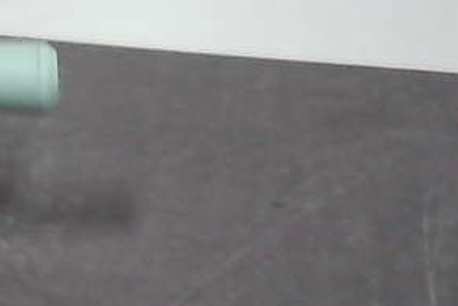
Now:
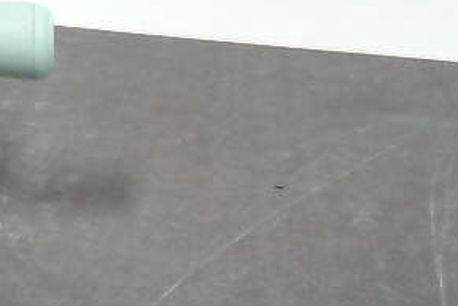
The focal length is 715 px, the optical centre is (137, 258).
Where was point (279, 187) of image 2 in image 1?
[277, 204]
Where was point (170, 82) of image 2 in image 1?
[172, 98]
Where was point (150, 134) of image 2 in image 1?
[152, 152]
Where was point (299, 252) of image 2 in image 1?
[295, 271]
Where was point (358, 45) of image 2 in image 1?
[357, 58]
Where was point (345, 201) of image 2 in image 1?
[341, 219]
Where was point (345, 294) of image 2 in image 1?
out of view
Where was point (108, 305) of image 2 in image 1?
out of view
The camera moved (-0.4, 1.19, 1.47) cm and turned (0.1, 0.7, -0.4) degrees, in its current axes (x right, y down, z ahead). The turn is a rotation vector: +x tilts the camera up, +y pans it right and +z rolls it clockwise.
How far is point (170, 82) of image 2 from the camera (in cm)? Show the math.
In image 1: (172, 98)
Lens distortion: small
Without the rotation = (172, 98) rotated by (-0.1, -0.7, 0.4) degrees = (164, 100)
Disparity in y = 100 - 82 = 18 px
Pixels from centre = 100 - 258 = -158 px
Depth = (focal length * move down - pixels from centre * move ahead) / disparity = (715 * 1.19 - (-158) * 1.47) / 18 = (850.85 - (-232.26)) / 18 = 1083.11 / 18 = 60.2 cm
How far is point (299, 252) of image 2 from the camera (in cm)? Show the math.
In image 1: (295, 271)
Lens distortion: small
Without the rotation = (295, 271) rotated by (-0.1, -0.7, 0.4) degrees = (286, 273)
Disparity in y = 273 - 252 = 21 px
Pixels from centre = 273 - 258 = 15 px
Depth = (focal length * move down - pixels from centre * move ahead) / disparity = (715 * 1.19 - 15 * 1.47) / 21 = (850.85 - 22.05) / 21 = 828.8 / 21 = 39.5 cm
